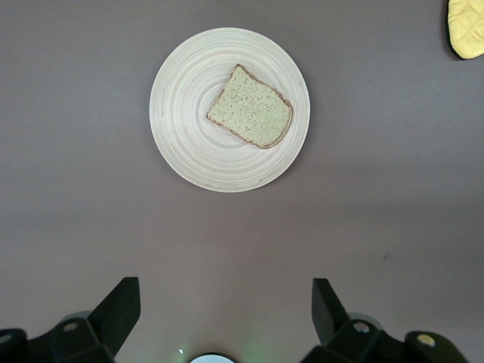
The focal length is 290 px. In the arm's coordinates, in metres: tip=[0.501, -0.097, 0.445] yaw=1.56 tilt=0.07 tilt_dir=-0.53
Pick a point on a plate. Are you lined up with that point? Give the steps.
Plate: at (207, 155)
Going straight down, the gripper lands at: (247, 183)
Error right in the image ~ -0.079 m
Error up in the image ~ 0.056 m
Image right, in the arm's axes = (cos(yaw), sin(yaw)) = (cos(1.56), sin(1.56)) = (0.011, 1.000)
Image up, in the arm's axes = (-sin(yaw), cos(yaw)) = (-1.000, 0.011)
Move = error right * image right + error up * image up = -0.079 * (0.011, 1.000) + 0.056 * (-1.000, 0.011) = (-0.057, -0.078) m
Goal = tip + move = (0.501, -0.097) + (-0.057, -0.078) = (0.444, -0.175) m
Distance to move = sqrt((-0.057)**2 + (-0.078)**2) = 0.097 m
Lined up (within 0.02 m)? 0.097 >= 0.02, so no
